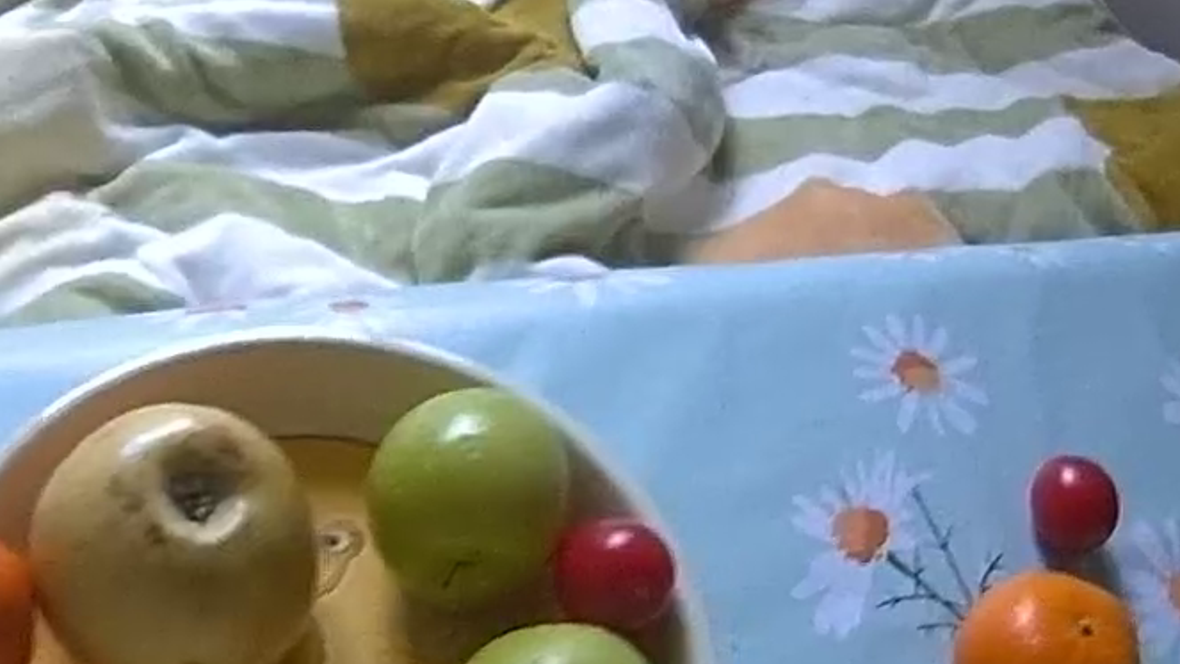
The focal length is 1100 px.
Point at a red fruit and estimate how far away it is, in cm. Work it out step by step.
Position in the image: (613, 570)
Edge pixels: (552, 574), (675, 574)
Span in the image = 675 - 552 = 123 px
True span ≈ 3.0 cm
Depth = focal length * true span / span in the image = 1100 * 3.0 / 123 = 26.8 cm
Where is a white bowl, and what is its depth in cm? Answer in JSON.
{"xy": [307, 387], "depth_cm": 31.2}
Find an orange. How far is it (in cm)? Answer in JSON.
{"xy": [1049, 652], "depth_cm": 25.6}
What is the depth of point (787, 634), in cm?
30.4
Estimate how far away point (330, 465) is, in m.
0.31
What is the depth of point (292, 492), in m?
0.26
